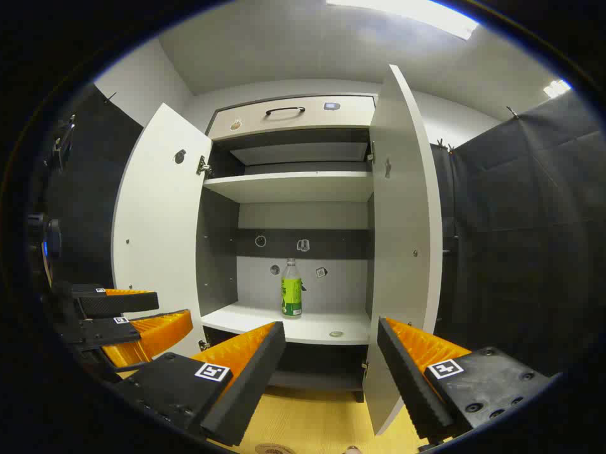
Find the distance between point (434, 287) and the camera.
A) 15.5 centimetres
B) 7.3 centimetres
A) 15.5 centimetres
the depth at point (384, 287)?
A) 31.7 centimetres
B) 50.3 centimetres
A) 31.7 centimetres
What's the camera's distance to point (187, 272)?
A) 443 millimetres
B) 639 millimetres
A) 443 millimetres
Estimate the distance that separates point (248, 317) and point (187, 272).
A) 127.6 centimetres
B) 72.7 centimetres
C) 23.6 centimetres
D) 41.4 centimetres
C) 23.6 centimetres
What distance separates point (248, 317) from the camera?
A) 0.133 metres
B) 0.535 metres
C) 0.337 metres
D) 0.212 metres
B) 0.535 metres
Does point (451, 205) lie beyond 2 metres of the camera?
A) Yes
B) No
B) No
